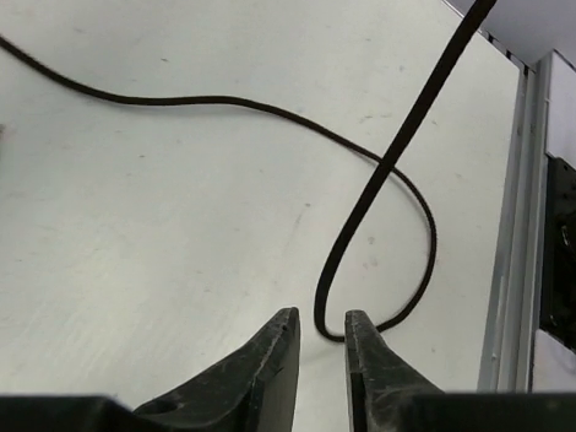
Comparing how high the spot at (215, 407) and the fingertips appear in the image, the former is lower.
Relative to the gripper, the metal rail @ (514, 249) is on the right.
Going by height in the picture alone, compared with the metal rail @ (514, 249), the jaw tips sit lower.
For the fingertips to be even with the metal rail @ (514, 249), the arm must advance 18.5cm.
